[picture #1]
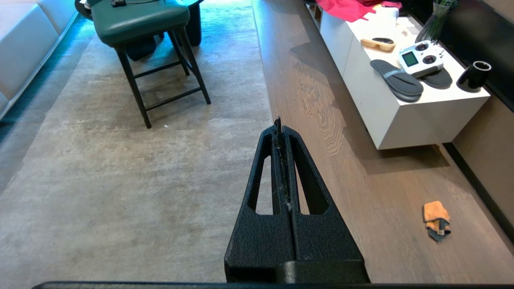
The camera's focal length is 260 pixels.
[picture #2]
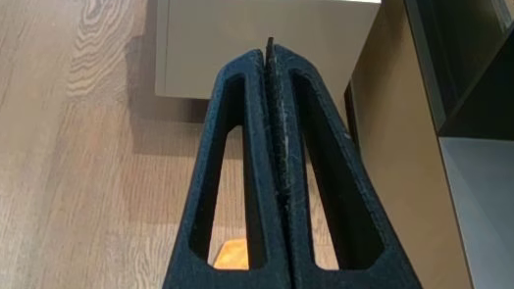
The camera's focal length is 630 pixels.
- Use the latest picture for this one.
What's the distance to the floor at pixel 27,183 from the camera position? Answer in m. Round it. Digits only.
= 1.2
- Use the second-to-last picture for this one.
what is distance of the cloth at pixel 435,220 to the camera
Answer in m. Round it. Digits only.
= 1.1
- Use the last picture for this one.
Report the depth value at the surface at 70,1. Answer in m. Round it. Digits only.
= 1.5
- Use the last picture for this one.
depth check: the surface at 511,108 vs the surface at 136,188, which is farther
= surface at 136,188
